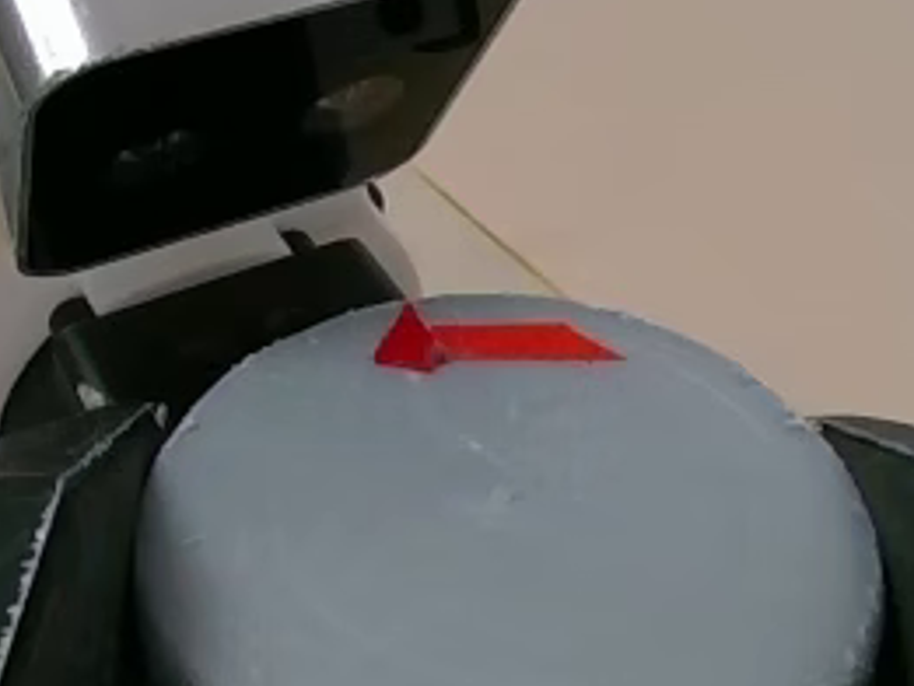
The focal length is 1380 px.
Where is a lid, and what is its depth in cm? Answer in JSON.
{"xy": [506, 579], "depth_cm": 8.5}
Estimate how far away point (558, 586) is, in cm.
8.4
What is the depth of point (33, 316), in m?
0.146
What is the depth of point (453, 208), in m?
0.482
